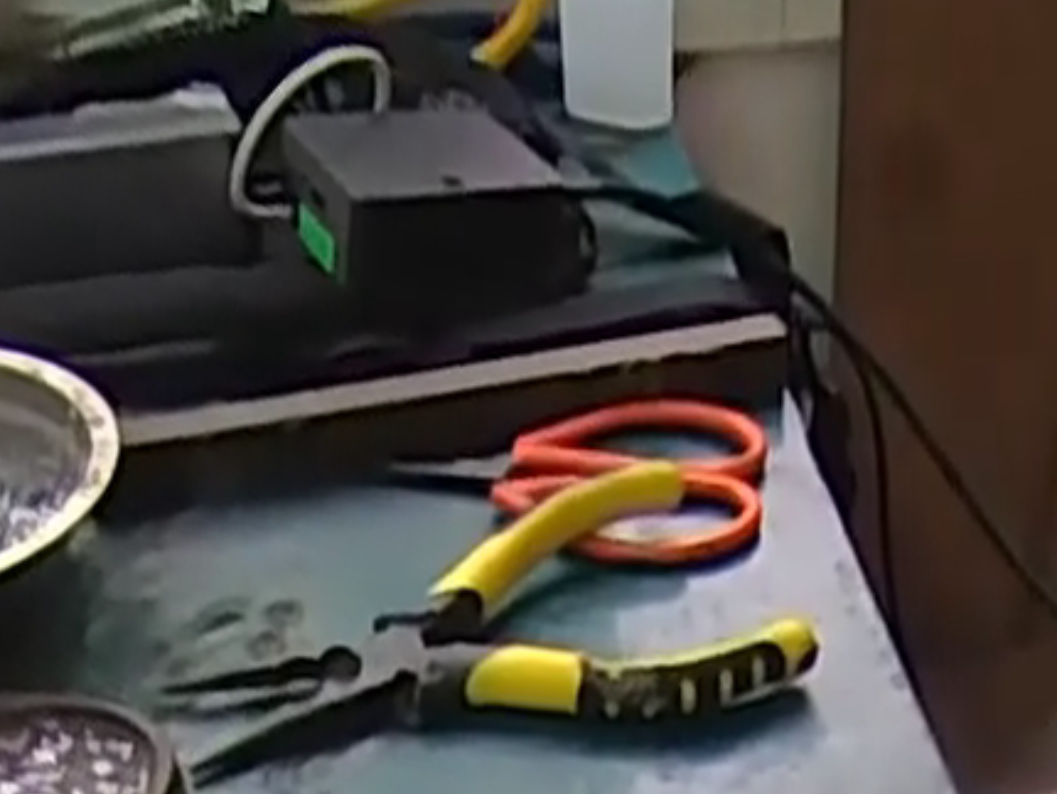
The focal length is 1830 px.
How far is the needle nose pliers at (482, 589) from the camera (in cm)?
47.0
